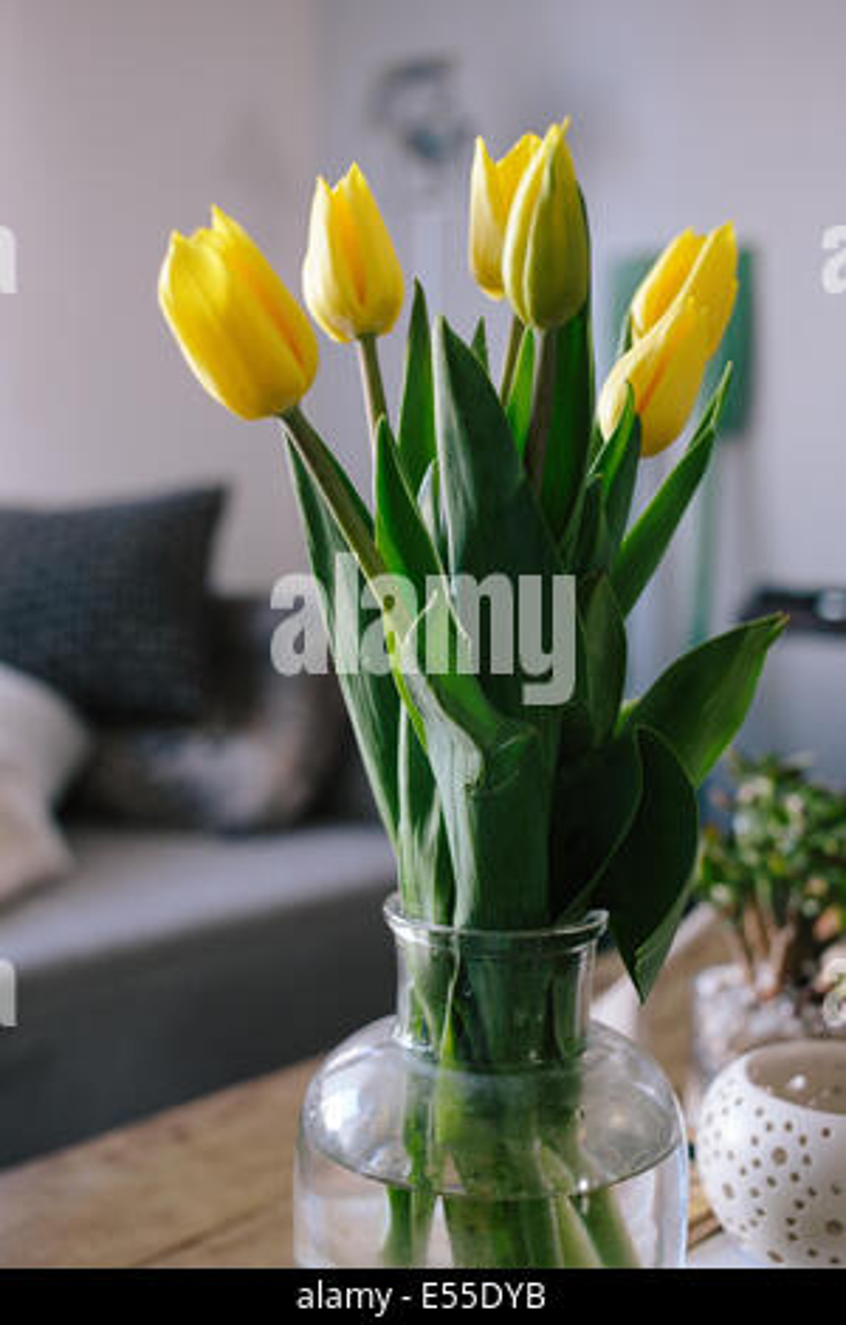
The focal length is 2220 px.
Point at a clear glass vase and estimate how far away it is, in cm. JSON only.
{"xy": [492, 1120], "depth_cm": 80.0}
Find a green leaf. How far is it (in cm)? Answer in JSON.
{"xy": [461, 742], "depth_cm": 76.6}
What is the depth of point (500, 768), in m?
0.77
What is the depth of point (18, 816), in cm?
203.6
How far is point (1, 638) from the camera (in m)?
2.36
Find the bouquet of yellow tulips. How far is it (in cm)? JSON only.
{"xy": [500, 514], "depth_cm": 77.2}
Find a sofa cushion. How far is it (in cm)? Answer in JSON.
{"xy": [224, 762], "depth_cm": 233.1}
